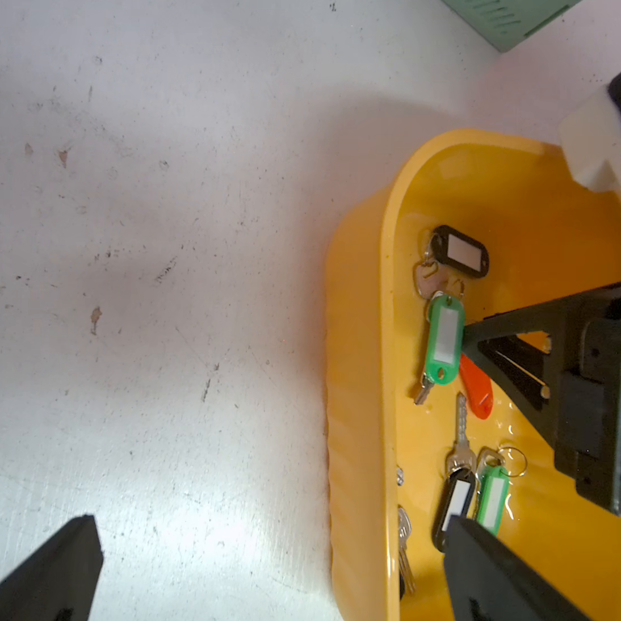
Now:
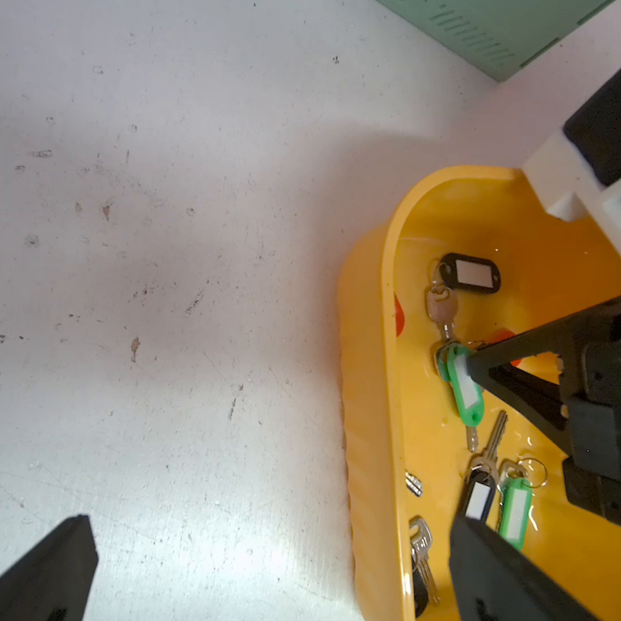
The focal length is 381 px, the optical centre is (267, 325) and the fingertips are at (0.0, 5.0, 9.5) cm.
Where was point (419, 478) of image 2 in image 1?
[400, 467]
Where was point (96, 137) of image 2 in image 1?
[51, 66]
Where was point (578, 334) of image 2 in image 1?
[571, 315]
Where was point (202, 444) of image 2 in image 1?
[172, 428]
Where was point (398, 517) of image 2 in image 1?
[387, 510]
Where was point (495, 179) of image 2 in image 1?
[504, 147]
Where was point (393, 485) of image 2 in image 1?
[383, 475]
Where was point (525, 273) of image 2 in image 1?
[515, 258]
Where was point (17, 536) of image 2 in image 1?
out of view
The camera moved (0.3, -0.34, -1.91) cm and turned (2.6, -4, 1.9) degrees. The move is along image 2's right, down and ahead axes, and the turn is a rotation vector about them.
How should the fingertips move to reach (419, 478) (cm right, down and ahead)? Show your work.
In image 1: (400, 467)
Lens distortion: small
With the camera's turn undone = (400, 467) rotated by (-2.6, 4, -1.9) degrees = (439, 486)
Disparity in x = 439 - 419 = 20 px
Pixels from centre = 439 - 267 = 172 px
Depth = (focal length * move right - pixels from centre * move ahead) / disparity = (381 * 0.3 - 172 * (-1.91)) / 20 = (114.3 - (-328.52)) / 20 = 442.82 / 20 = 22.1 cm
Right of the camera: about 8.8 cm
Down from the camera: about 8.3 cm
From the fingertips = (right, down, depth) - fingertips = (8.8, 8.3, 22.1) - (0.0, 5.0, 9.5) = (8.8, 3.3, 12.6) cm
Between the fingers? no
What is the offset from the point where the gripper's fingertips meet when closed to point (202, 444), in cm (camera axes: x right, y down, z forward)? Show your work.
In image 1: (172, 428)
Lens distortion: small
With the camera's turn undone = (172, 428) rotated by (-2.6, 4, -1.9) degrees = (202, 448)
Disparity in y = 448 - 444 = 4 px, too small to triangulate
Depth: about 19.1 cm
Right of the camera: about -3.3 cm
Down from the camera: about 5.6 cm
From the fingertips = (right, down, depth) - fingertips = (-3.3, 5.6, 19.1) - (0.0, 5.0, 9.5) = (-3.3, 0.6, 9.6) cm
Between the fingers? no
